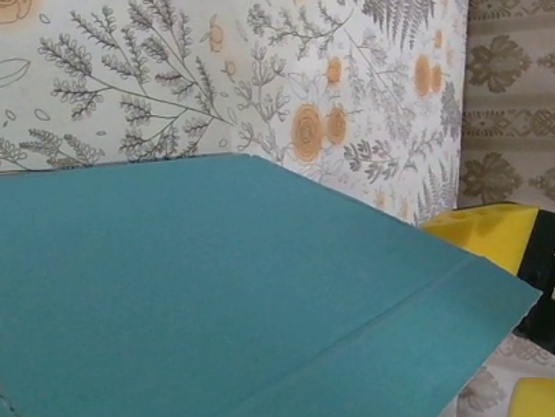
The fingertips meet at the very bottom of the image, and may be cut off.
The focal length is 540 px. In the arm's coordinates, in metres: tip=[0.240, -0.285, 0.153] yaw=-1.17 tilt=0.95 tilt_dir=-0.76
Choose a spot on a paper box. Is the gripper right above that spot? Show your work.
Paper box: pixel (195, 295)
Spot straight below the gripper: (154, 379)
Error right in the picture ~ 0.033 m
Error up in the picture ~ 0.007 m
Picture right, in the arm's axes = (cos(yaw), sin(yaw)) = (cos(-1.17), sin(-1.17)) = (0.390, -0.921)
Picture up, in the arm's axes = (-sin(yaw), cos(yaw)) = (0.921, 0.390)
Move = error right * picture right + error up * picture up = 0.033 * (0.390, -0.921) + 0.007 * (0.921, 0.390) = (0.019, -0.028) m
Goal = tip + move = (0.240, -0.285) + (0.019, -0.028) = (0.259, -0.313) m
Length of the move = sqrt(0.019**2 + (-0.028)**2) = 0.034 m
Lined up (within 0.02 m)? 0.034 >= 0.02, so no
